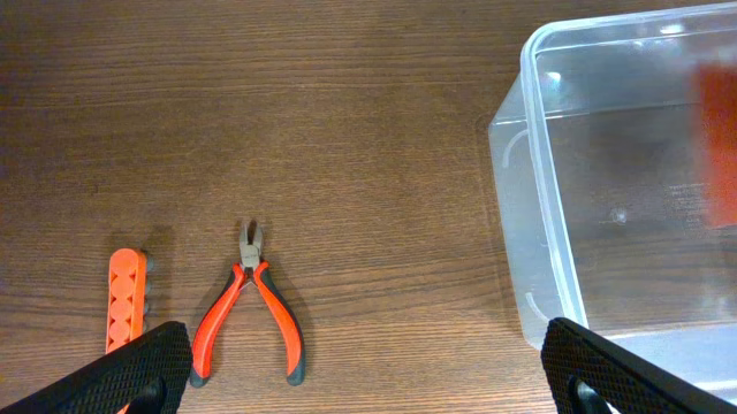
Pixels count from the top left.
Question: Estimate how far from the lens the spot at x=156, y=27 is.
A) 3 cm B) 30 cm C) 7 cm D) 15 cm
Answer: B

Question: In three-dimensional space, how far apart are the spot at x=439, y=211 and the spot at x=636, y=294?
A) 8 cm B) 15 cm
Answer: B

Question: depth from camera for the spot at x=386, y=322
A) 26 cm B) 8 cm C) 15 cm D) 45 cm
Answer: A

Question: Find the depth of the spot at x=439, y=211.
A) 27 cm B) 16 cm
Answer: A

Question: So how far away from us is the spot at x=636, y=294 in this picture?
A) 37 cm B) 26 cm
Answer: B

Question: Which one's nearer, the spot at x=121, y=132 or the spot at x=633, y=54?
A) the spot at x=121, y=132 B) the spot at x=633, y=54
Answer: B

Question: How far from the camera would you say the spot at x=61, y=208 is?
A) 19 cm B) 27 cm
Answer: B

